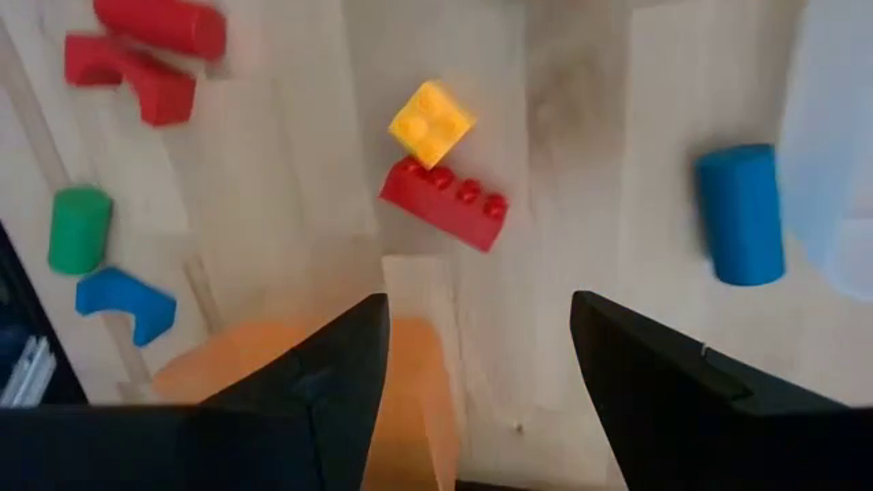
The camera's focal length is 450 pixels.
Moving the blue cylinder seen at 738,190 away from the photo's centre by pushing: which side is the pusher on, left or right?
A: right B: left
B

If objects in the photo were listed from top to bottom, which of the green block seen at 83,203 or the yellow block seen at 431,123 would come later?
A: the yellow block B: the green block
B

Would moving the gripper rightward in the image take it from the blue cylinder seen at 738,190 toward the yellow block seen at 431,123?
A: no B: yes
A

If the photo were rotated 90 degrees counterclockwise, would the green block seen at 83,203 appear above or below the yellow block seen at 431,123?
A: below B: above
A

In a camera frame with z pointing forward, is the z-offset from the blue cylinder seen at 738,190 to the green block seen at 83,203 negative or positive?
A: negative B: positive
B

